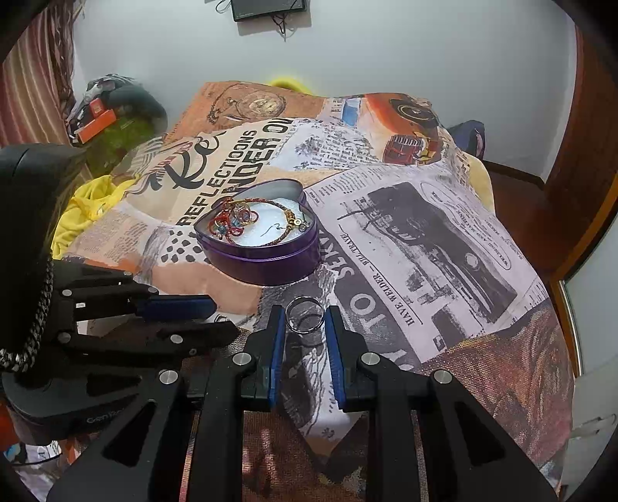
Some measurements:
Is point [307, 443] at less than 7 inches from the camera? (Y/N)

Y.

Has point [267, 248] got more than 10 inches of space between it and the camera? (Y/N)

N.

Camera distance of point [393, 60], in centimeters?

Roughly 90.5 centimeters.

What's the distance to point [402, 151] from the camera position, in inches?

Roughly 13.3 inches.

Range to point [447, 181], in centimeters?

Roughly 26.1 centimeters.

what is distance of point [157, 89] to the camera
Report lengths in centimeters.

Roughly 113.3 centimeters.

